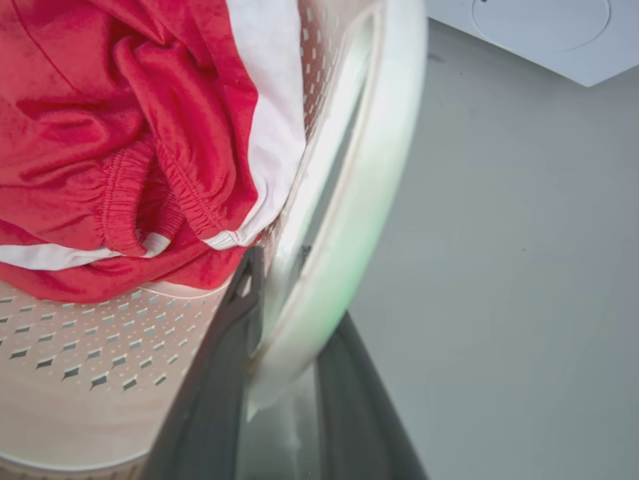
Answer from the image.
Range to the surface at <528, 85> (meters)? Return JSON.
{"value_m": 0.422}
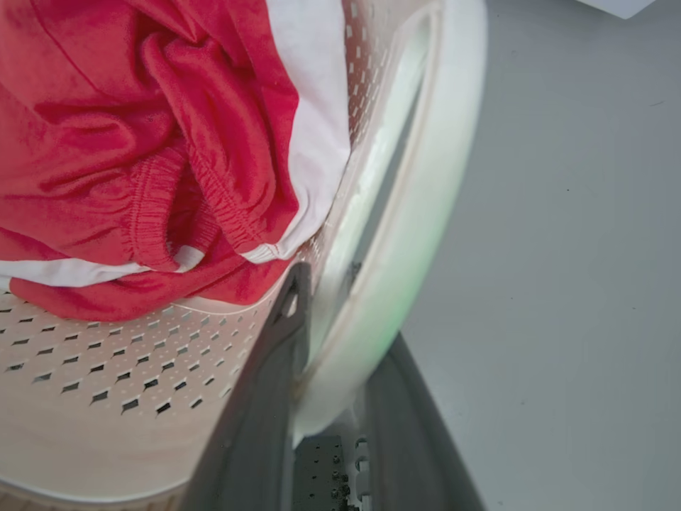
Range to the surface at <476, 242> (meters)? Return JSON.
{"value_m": 0.415}
